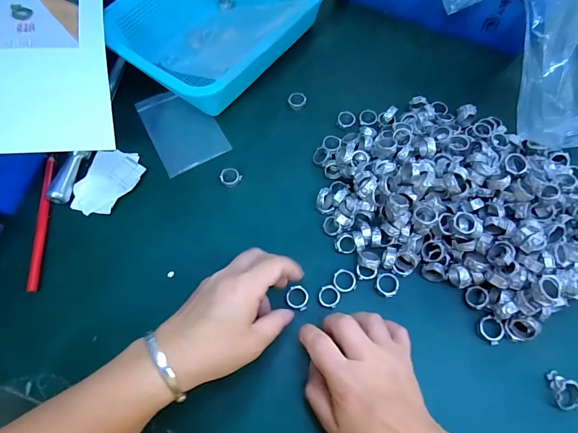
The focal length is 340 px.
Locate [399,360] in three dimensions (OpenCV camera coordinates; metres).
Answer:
(0.090, 0.118, 0.282)

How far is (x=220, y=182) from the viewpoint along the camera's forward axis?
0.391 m

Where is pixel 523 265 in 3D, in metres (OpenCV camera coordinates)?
(0.211, 0.044, 0.309)

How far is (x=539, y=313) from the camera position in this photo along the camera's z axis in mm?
311

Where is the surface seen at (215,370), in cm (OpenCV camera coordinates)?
(-5.3, 11.0, 24.6)

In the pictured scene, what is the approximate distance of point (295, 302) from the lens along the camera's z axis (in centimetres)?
33.4

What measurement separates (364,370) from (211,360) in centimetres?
11.6

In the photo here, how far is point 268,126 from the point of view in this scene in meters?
0.421

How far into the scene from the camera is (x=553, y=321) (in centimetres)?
32.6

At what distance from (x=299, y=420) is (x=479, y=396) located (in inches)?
6.43

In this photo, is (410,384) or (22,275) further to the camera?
(22,275)

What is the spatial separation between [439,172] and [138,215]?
0.317 m

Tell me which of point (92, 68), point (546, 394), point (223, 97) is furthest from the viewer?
point (223, 97)

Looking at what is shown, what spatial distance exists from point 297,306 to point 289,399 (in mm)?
80

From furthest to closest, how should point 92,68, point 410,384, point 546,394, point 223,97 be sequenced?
1. point 223,97
2. point 92,68
3. point 546,394
4. point 410,384

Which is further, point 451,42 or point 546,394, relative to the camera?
point 451,42

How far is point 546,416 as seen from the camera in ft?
0.974

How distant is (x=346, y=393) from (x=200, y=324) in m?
0.120

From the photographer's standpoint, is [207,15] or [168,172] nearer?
[168,172]

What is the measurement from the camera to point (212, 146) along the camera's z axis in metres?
0.410

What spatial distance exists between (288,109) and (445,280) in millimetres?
267

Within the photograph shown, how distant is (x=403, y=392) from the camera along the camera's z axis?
0.263m

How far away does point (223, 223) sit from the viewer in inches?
14.85
